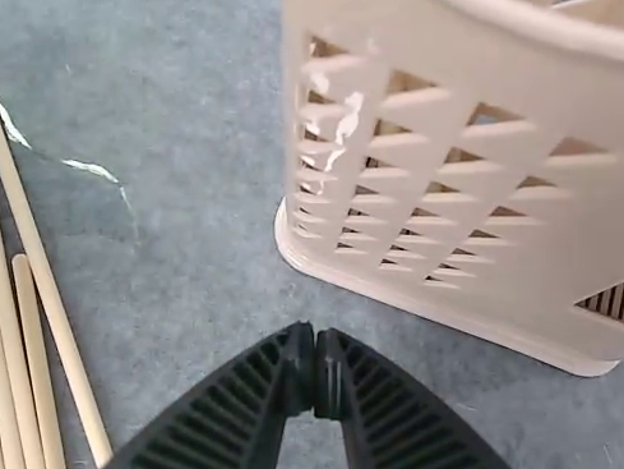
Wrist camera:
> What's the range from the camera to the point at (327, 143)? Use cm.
The range from the camera to the point at (327, 143) is 13.0 centimeters.
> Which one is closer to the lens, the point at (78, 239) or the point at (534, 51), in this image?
Of the two, the point at (78, 239) and the point at (534, 51), the one nearest the camera is the point at (534, 51).
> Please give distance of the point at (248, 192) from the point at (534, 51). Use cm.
Between the point at (248, 192) and the point at (534, 51), the distance is 16.4 centimeters.
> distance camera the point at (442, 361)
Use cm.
The camera is separated from the point at (442, 361) by 21.4 centimeters.
